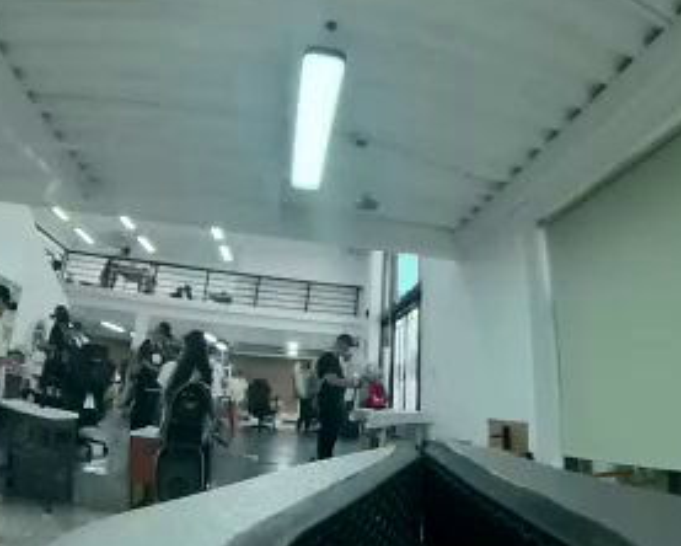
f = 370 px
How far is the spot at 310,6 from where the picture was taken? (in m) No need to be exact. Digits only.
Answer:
1.54
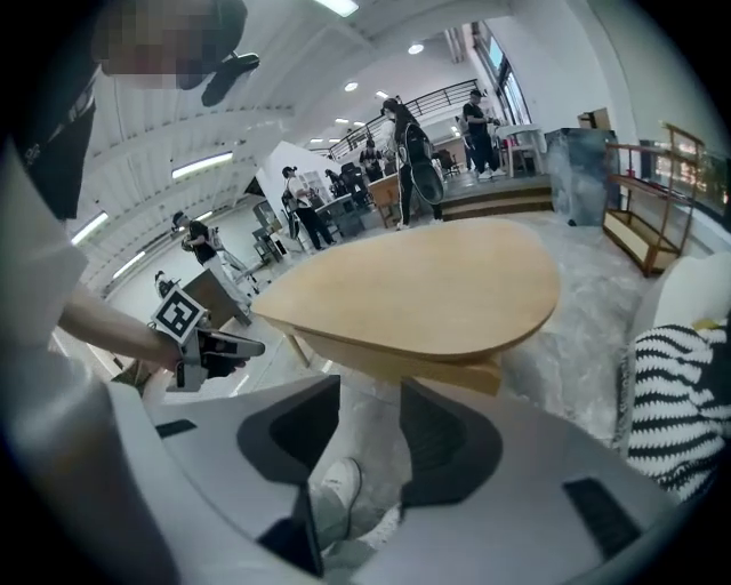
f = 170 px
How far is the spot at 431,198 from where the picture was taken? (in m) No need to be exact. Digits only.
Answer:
1.58
